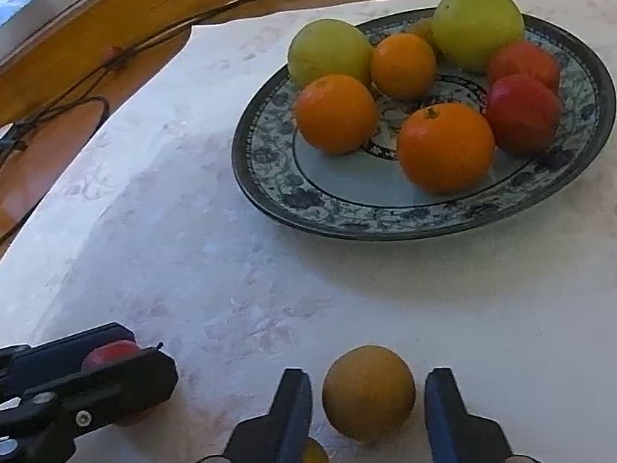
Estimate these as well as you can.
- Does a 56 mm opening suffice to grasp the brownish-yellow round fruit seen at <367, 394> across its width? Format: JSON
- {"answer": true}
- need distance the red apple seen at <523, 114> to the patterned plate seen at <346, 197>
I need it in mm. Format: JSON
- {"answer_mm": 75}
